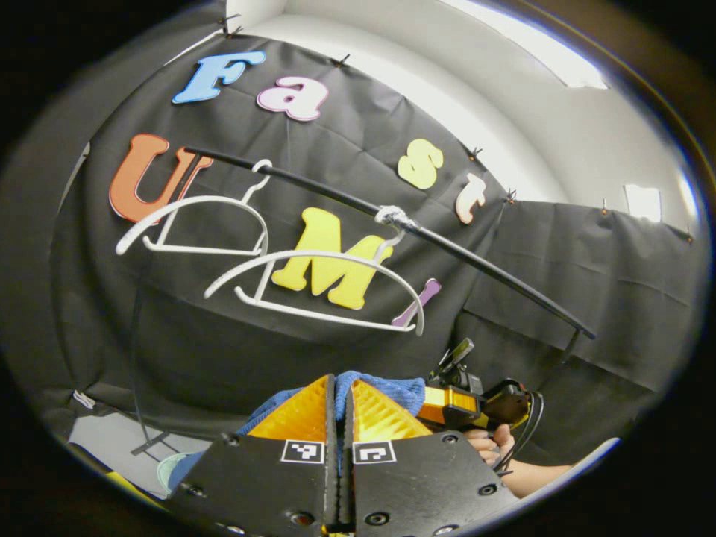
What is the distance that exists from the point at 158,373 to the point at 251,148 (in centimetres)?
89.4

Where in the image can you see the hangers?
[307, 280]

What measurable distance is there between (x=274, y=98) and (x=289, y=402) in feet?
2.562

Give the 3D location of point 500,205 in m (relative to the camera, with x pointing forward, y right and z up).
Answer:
(0.933, 0.669, 0.333)

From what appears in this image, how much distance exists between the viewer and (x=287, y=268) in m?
0.649

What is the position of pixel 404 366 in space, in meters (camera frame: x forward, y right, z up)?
(0.883, 0.195, -0.450)

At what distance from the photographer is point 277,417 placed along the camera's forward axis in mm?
85

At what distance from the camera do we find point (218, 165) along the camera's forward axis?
0.489m

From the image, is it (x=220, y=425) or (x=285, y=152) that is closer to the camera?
(x=285, y=152)

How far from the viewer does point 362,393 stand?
0.117m

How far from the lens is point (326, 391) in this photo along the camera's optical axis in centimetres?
11.4

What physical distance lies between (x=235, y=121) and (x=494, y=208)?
41.93 inches

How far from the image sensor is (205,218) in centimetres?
50.9

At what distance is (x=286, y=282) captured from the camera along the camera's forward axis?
0.658 meters

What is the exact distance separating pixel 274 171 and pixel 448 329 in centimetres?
92.7

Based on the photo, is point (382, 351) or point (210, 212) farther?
point (382, 351)

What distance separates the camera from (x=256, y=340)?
2.199 feet
